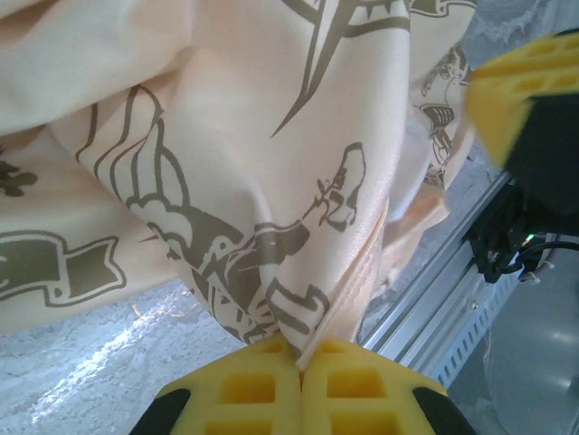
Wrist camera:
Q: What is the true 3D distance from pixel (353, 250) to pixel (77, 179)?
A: 4.4 inches
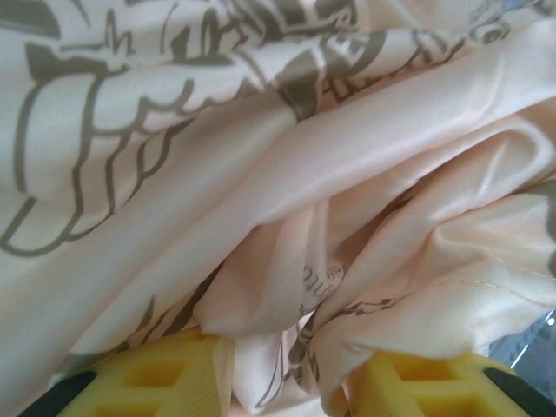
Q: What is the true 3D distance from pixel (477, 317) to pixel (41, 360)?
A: 3.2 inches
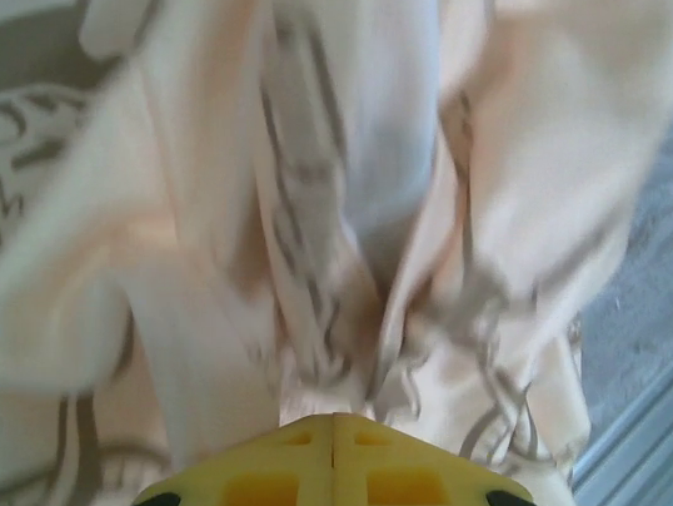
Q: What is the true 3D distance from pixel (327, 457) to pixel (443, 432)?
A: 3.1 inches
